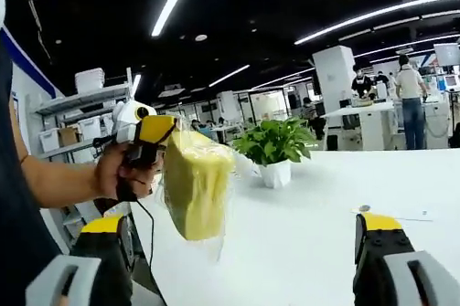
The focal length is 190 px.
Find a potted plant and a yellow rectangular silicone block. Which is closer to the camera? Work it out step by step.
Potted plant: pixel (273, 143), depth ≈ 81.1 cm
Yellow rectangular silicone block: pixel (198, 164), depth ≈ 14.0 cm
Compare the depths: 14.0 < 81.1
Closer: yellow rectangular silicone block
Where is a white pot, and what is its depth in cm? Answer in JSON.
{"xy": [275, 174], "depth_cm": 84.7}
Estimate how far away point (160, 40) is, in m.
3.038
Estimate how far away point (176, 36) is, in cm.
306.4
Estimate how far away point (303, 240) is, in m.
0.460
